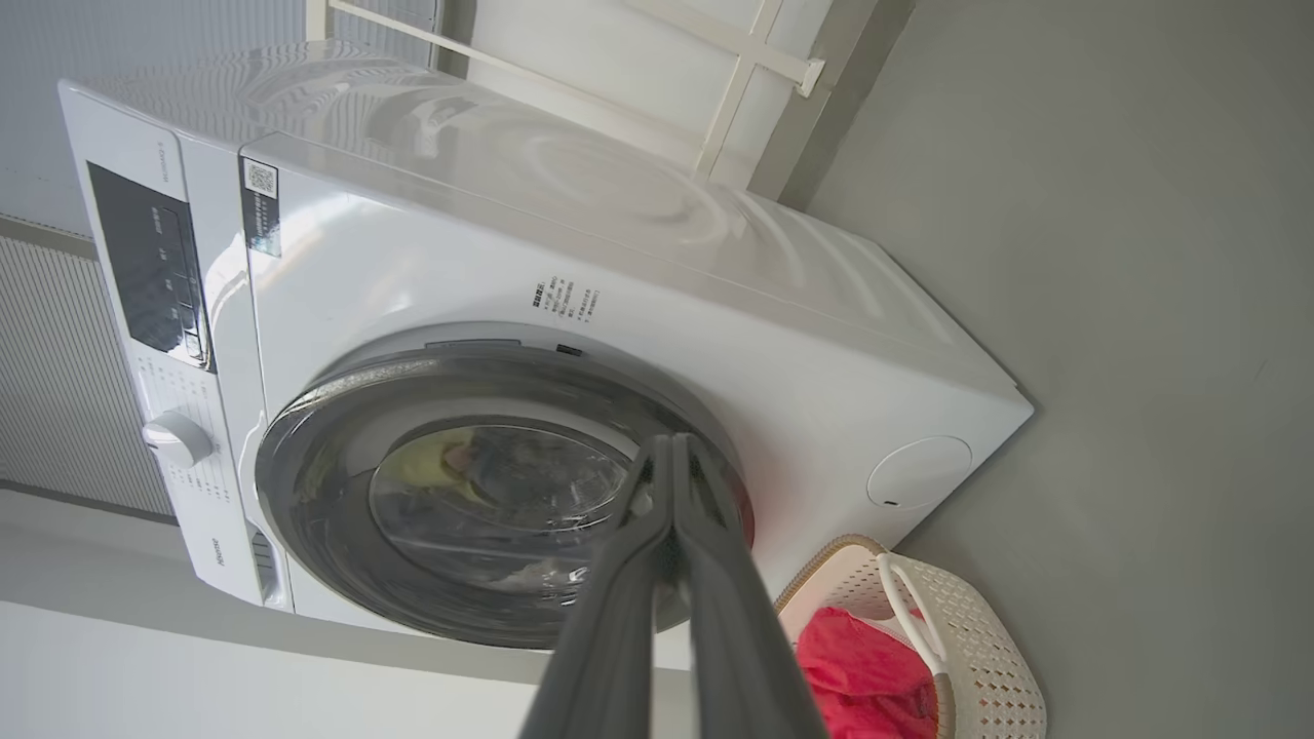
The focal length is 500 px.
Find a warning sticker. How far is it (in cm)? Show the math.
Position in the image: (563, 296)
Edges: (536, 287), (594, 309)
Apparent span = √((594 − 536)² + (309 − 287)²) = 62 px
True span ≈ 4.5 cm
Depth = focal length × true span / apparent span = 500 × 4.5 / 62 = 36.3 cm
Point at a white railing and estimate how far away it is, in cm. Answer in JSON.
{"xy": [741, 42], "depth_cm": 94.9}
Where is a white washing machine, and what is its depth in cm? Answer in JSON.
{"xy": [439, 296], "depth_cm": 36.2}
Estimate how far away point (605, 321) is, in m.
0.38
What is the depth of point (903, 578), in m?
0.43
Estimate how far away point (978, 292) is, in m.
0.59
